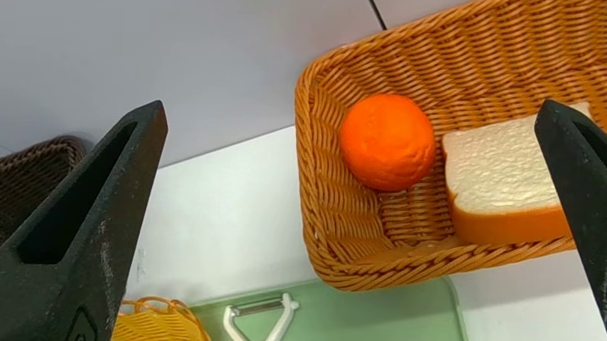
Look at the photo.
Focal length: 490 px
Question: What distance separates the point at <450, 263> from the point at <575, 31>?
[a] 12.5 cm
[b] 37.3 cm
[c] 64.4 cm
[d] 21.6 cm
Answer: d

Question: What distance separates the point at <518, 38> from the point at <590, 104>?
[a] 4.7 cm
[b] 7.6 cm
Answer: b

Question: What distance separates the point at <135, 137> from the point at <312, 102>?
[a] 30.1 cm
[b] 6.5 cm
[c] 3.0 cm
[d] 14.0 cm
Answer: a

